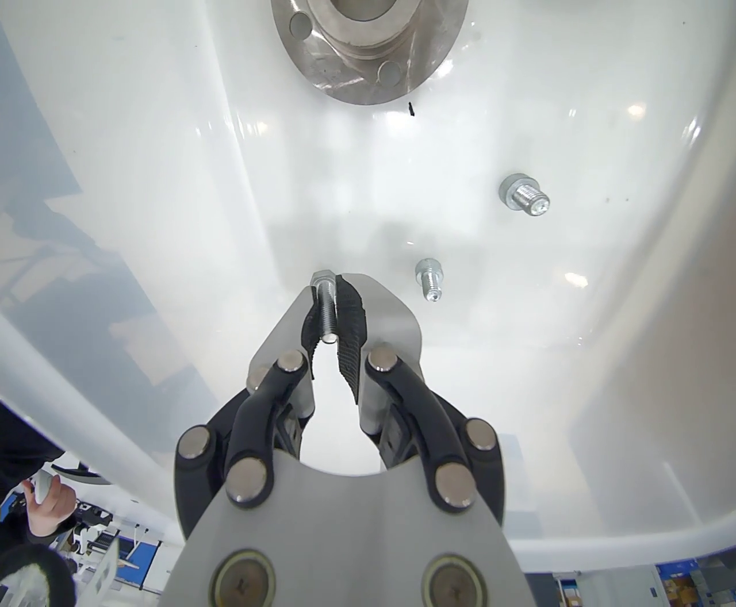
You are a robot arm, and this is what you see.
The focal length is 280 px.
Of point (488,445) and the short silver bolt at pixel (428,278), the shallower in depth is point (488,445).
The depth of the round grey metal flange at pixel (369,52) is 7.2 cm.
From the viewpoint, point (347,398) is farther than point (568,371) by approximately 4.6 cm.
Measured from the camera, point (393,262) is 13.3 cm away.
